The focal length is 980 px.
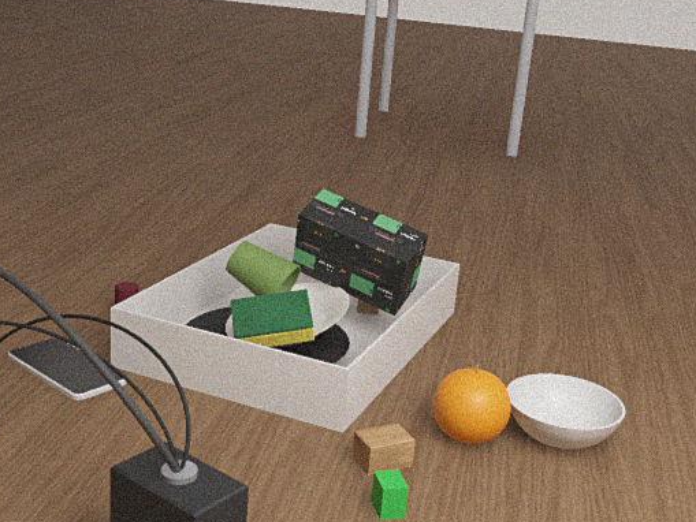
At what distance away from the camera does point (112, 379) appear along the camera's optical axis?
73.8 cm

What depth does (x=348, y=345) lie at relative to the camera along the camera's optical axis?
1.220 metres

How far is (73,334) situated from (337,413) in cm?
38.3

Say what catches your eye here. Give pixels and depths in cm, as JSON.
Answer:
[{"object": "cup", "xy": [261, 269], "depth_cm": 120.8}, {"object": "box", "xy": [358, 250], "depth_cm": 123.0}, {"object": "sponge", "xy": [274, 319], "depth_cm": 116.5}, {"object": "bowl", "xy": [565, 410], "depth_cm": 112.6}]

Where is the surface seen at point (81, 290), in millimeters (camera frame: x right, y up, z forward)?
(-372, -41, 1375)

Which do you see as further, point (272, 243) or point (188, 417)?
point (272, 243)

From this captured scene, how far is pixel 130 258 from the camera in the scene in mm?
1509

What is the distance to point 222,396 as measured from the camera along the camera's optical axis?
1110 millimetres

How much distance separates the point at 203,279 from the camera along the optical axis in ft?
4.330

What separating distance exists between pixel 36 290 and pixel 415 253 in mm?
535

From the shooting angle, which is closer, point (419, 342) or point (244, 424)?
point (244, 424)

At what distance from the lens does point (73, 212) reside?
170.1 cm

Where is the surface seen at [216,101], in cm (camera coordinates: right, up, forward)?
(-36.5, 44.3, 273.7)

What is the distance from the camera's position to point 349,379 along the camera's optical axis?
3.421 ft

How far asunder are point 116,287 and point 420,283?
42.5 centimetres

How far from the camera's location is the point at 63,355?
1160 mm

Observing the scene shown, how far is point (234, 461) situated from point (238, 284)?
0.467 metres

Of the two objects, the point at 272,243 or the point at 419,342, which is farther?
the point at 272,243
